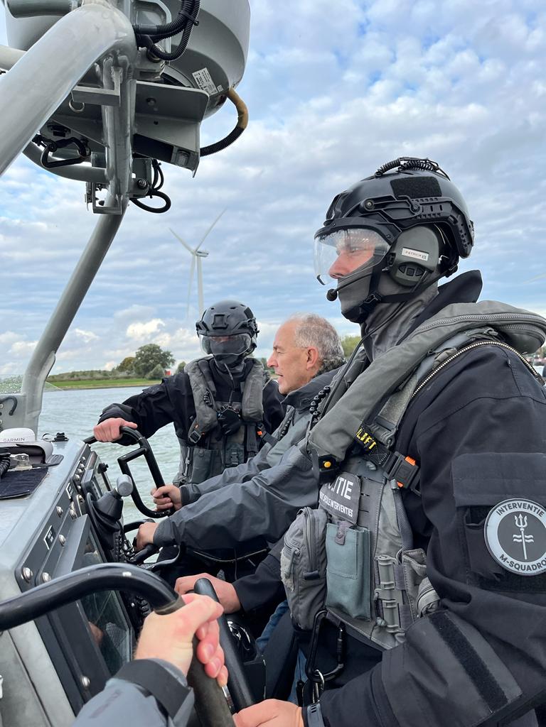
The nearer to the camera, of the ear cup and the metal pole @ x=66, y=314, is the ear cup.
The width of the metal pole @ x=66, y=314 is 0.06 m.
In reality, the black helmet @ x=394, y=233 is 0.23 m wide.
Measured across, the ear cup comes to 0.09 m.
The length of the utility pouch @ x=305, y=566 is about 0.22 m.
